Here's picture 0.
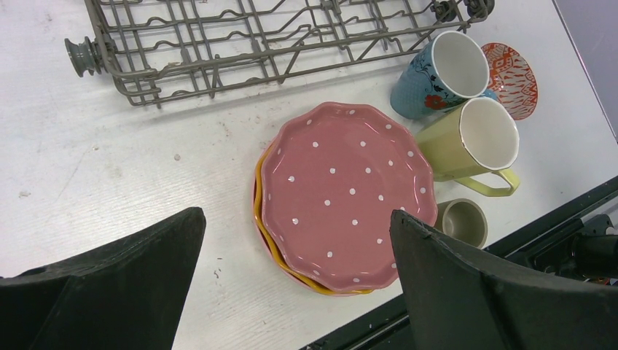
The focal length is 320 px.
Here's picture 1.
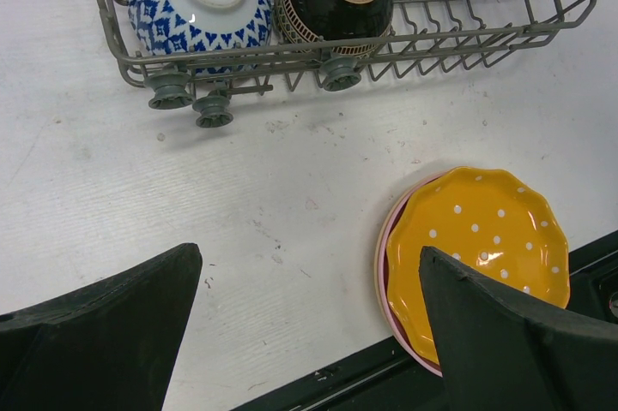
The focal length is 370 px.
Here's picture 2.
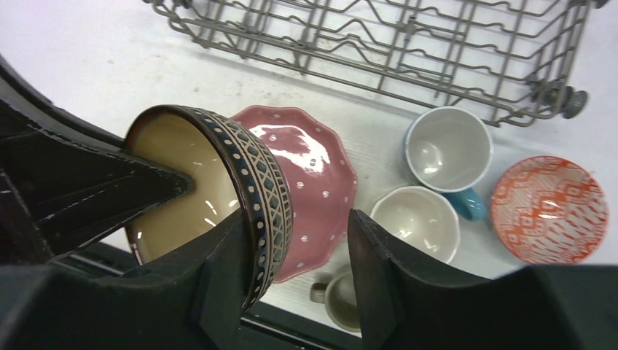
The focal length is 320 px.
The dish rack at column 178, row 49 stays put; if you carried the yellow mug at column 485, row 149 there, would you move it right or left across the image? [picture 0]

Left

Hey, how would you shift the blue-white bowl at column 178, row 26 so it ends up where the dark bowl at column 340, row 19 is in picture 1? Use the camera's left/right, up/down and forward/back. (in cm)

12.0 cm right / 2.5 cm up / 3.9 cm forward

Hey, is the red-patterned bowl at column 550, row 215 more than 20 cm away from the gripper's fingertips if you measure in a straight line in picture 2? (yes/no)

Yes

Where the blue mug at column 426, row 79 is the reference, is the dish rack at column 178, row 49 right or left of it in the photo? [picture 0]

Left

